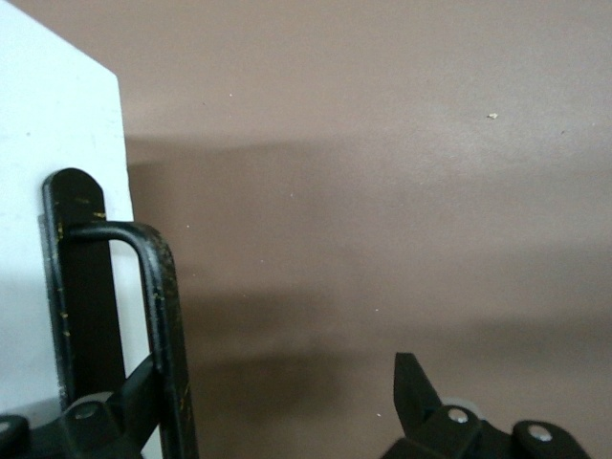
I'm aiming for the handle at (161, 288): left or right from here?
A: right
B: left
Answer:
B
To center the gripper's aim on the handle at (161, 288), which vertical direction in the camera picture?
A: up
B: down
Answer:
A
